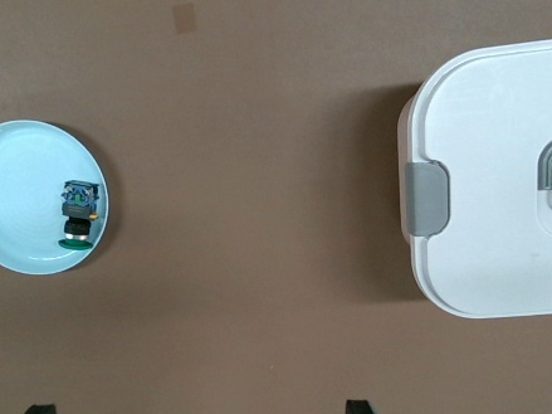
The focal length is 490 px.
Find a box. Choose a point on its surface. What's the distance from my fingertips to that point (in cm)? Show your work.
Where the fingertips would meet: at (204, 411), depth ~ 16.4 cm
Box: at (532, 173), depth ~ 41.0 cm
Forward = object depth - fingertip depth = 41.0 - 16.4 = 24.6 cm
Right of the fingertips ~ 26.2 cm
Down from the fingertips ~ -10.8 cm
Total distance = sqrt(forward**2 + right**2 + down**2) = sqrt(24.6**2 + 26.2**2 + (-10.8)**2) = 37.5 cm
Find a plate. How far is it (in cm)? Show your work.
Position in the image: (6, 190)
Edge pixels: (32, 121), (32, 274)
Span in the image = 274 - 121 = 153 px
Physical span ~ 18.5 cm
Depth = focal length * physical span / span in the image = 490 * 18.5 / 153 = 59.2 cm
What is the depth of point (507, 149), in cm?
40.6
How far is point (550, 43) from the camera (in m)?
0.389
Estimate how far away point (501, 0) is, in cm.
52.0
